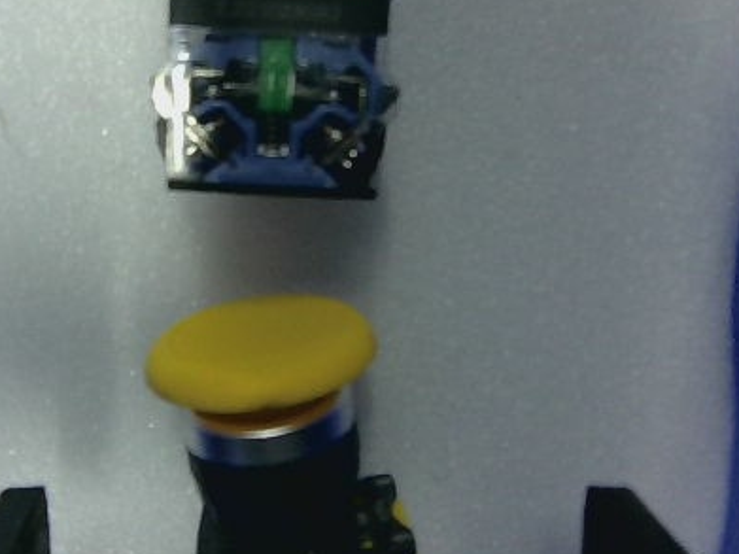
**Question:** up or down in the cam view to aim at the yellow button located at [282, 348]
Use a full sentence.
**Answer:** For pointing at the yellow button located at [282, 348], the required shift in the wrist image is up.

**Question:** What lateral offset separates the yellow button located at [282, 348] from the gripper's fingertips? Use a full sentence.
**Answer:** The lateral move that lines the hand up with the yellow button located at [282, 348] is 0.008 m left.

